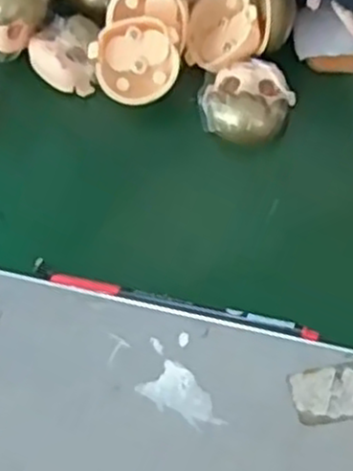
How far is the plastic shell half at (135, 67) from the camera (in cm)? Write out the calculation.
Edges: (89, 56), (181, 56)
Physical span ≈ 5.4 cm
Span in the image = 181 − 89 = 92 px
Focal length ≈ 740 px
Depth = focal length × physical span / span in the image = 740 × 5.4 / 92 = 43.4 cm
